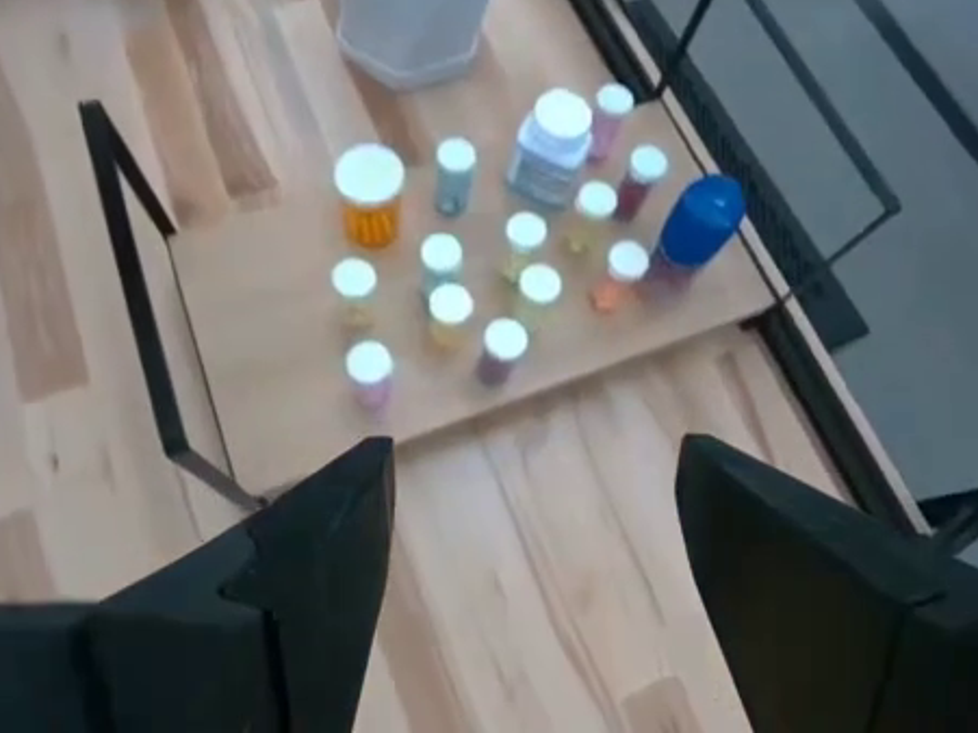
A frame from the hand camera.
### A box must be placed so both the wide white cap @ (369, 170) and the bottle @ (554, 135) are to its left in the image. Which one should it sit just beside, the wide white cap @ (369, 170) or the bottle @ (554, 135)?
the bottle

### Would a coin placed midway between the wide white cap @ (369, 170) and the bottle @ (554, 135) be on the right of the bottle @ (554, 135) in the photo?
no

